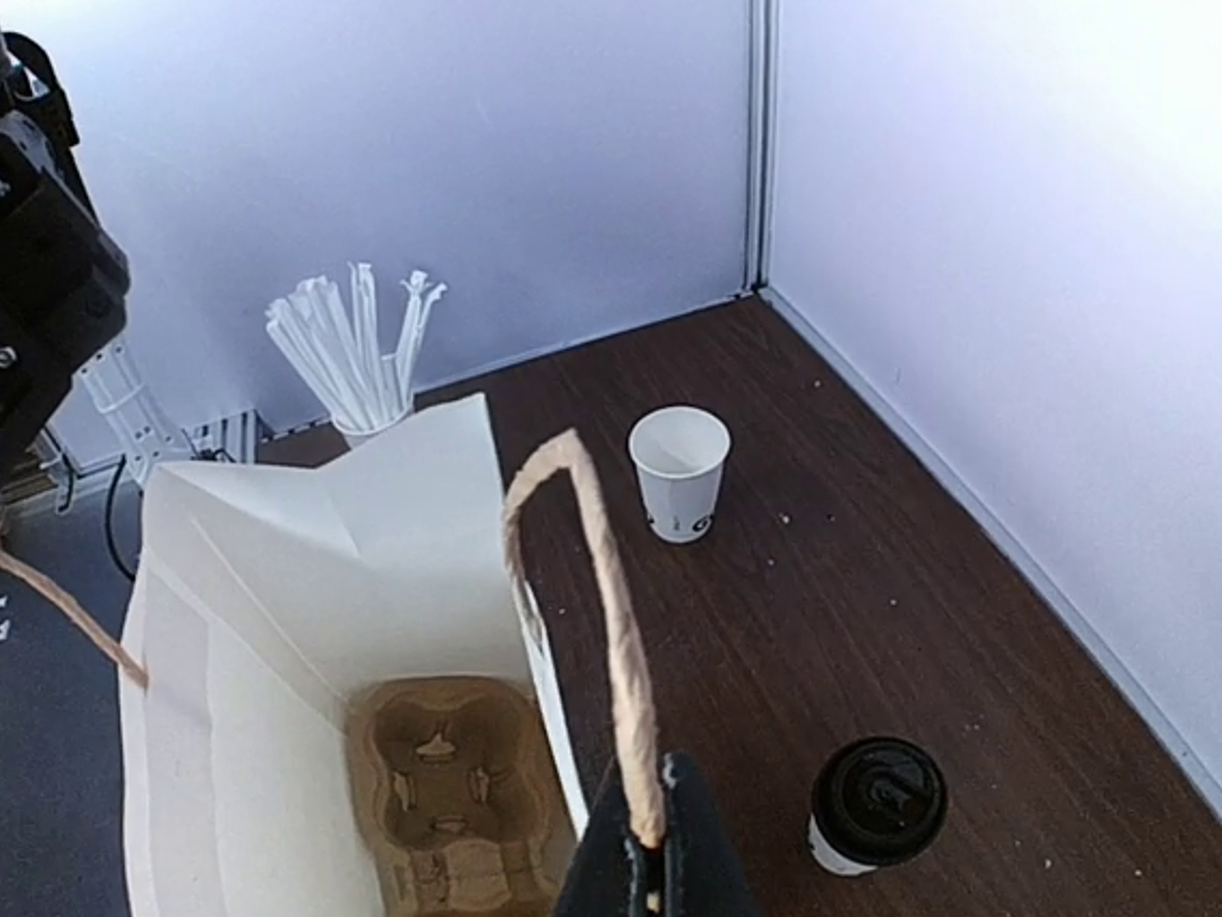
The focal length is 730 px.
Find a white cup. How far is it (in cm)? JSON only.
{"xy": [678, 444], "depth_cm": 66.7}
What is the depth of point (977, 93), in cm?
56.4
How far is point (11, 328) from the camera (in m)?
0.14
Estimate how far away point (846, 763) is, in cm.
40.9
